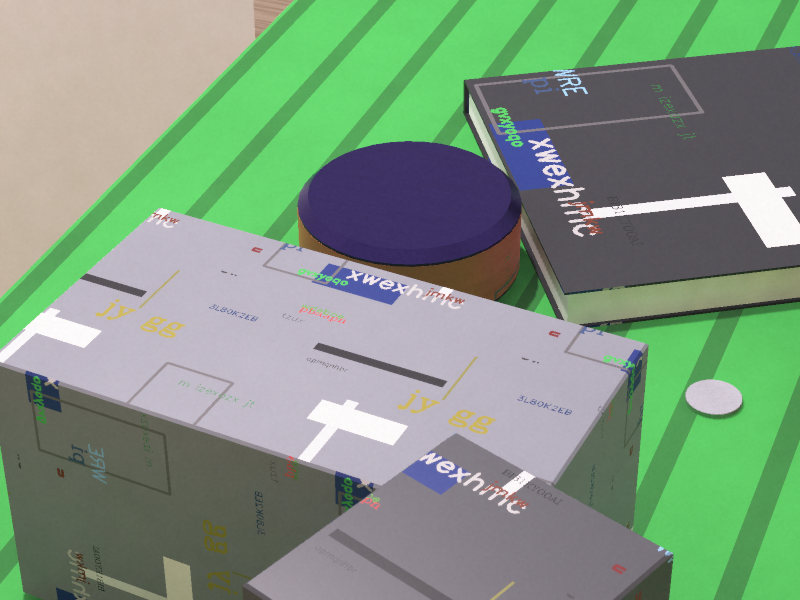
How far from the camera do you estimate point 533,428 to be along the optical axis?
0.531 metres

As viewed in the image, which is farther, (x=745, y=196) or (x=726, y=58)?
(x=726, y=58)

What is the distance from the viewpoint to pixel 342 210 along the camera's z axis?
72.7 cm

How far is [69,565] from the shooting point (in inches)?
23.29

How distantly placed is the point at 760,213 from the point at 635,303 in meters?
0.071

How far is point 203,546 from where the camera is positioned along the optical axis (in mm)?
557

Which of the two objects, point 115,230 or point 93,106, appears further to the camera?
point 93,106

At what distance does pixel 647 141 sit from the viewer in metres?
0.803

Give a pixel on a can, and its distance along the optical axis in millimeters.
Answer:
(417, 215), 724 millimeters

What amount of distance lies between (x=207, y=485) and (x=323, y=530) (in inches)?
4.04

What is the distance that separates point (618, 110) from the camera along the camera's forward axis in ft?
2.703

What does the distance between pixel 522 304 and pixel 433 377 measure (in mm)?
193

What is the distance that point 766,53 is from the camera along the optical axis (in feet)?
2.837

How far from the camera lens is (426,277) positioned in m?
0.709

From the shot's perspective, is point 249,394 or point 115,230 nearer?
point 249,394

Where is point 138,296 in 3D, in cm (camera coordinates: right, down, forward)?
(-7.8, -0.1, 58.3)

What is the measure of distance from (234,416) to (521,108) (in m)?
0.326

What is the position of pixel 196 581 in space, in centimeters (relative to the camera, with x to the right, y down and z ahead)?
(-5.9, 8.2, 56.7)
